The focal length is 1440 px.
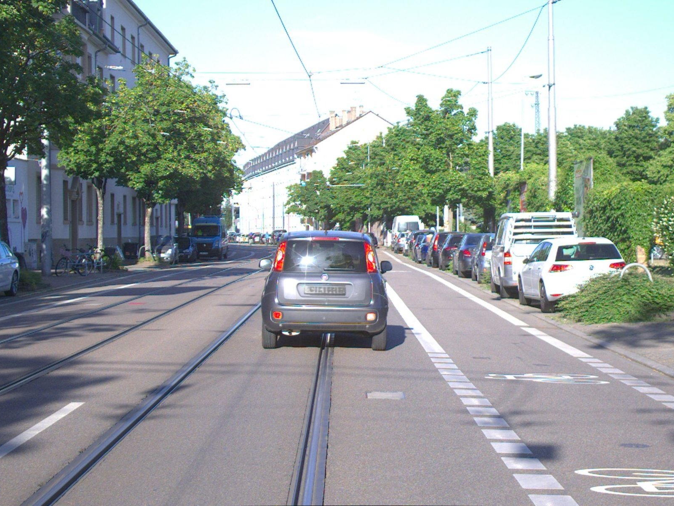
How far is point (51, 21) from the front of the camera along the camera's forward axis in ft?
113

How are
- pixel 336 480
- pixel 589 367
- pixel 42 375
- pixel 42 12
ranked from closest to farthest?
1. pixel 336 480
2. pixel 42 375
3. pixel 589 367
4. pixel 42 12

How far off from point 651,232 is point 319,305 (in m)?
21.6

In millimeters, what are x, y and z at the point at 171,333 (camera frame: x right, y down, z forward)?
(-2396, 1157, 20874)

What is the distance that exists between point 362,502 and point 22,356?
1025 cm

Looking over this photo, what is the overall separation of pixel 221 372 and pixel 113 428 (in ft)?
14.3

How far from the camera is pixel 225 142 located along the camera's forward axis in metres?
70.4

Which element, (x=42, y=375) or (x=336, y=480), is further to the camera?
(x=42, y=375)

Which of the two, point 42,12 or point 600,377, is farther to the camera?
point 42,12

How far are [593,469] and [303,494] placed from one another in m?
2.22

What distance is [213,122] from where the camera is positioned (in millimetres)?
69915

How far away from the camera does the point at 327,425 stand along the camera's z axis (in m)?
11.3

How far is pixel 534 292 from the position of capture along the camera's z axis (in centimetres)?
3123

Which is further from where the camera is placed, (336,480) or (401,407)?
(401,407)

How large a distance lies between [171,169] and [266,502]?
207ft

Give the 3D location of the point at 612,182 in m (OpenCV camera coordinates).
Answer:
(8.30, -2.11, 43.32)

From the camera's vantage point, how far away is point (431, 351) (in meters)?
18.5

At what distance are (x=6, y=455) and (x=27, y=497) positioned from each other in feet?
4.97

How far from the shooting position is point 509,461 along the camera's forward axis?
9710 mm

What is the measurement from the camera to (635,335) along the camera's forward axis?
21862 millimetres

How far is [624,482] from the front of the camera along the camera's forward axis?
29.6 ft

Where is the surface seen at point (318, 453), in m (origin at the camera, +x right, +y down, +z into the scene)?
(-0.13, 1.39, 10.09)

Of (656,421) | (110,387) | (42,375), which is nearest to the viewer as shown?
(656,421)
